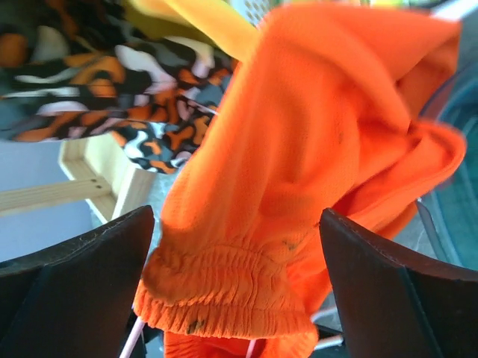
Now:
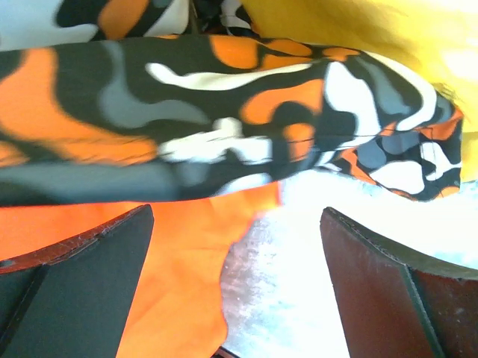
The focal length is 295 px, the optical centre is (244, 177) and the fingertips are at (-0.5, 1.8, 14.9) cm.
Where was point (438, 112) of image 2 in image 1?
[218, 61]
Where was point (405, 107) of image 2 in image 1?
[182, 60]
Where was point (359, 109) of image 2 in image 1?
[149, 67]
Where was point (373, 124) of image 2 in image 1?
[163, 74]
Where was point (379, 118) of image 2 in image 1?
[165, 69]
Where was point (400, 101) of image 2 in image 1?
[177, 57]
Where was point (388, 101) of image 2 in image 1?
[168, 59]
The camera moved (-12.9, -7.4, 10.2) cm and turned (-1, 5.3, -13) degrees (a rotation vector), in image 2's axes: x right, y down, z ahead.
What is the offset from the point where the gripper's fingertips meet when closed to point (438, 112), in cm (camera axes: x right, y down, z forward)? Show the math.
Same point in image 1: (218, 61)
Lens distortion: small
Corrected for the turn = (218, 61) rotated by (1, -5.3, 13) degrees = (218, 48)
Shift in x = 218 - 438 = -220 px
Pixels from centre = 218 - 244 = -26 px
Depth = (focal length * move right - pixels from centre * move ahead) / shift = (295 * (-12.9) - (-26) * 10.2) / (-220) = (-3805.5 - (-265.2)) / (-220) = -3540.3 / (-220) = 16.1 cm
Right of the camera = (x - centre x) * depth / focal length = (438 - 244) * 16.1 / 295 = 10.6 cm
Down from the camera = (y - centre y) * depth / focal length = (112 - 177) * 16.1 / 295 = -3.5 cm
From the fingertips = (right, down, depth) - fingertips = (10.6, -3.5, 16.1) - (-0.5, 1.8, 14.9) = (11.1, -5.3, 1.2) cm
Between the fingers? no
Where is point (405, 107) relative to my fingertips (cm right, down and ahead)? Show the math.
Same point in image 1: (182, 60)
Lens distortion: small
Corrected for the turn = (182, 60) rotated by (1, -5.3, 13) degrees = (182, 37)
Shift in x = 182 - 405 = -223 px
Pixels from centre = 182 - 244 = -62 px
Depth = (focal length * move right - pixels from centre * move ahead) / shift = (295 * (-12.9) - (-62) * 10.2) / (-223) = (-3805.5 - (-632.4)) / (-223) = -3173.1 / (-223) = 14.2 cm
Right of the camera = (x - centre x) * depth / focal length = (405 - 244) * 14.2 / 295 = 7.7 cm
Down from the camera = (y - centre y) * depth / focal length = (107 - 177) * 14.2 / 295 = -3.4 cm
From the fingertips = (right, down, depth) - fingertips = (7.7, -3.4, 14.2) - (-0.5, 1.8, 14.9) = (8.2, -5.2, -0.7) cm
Between the fingers? no
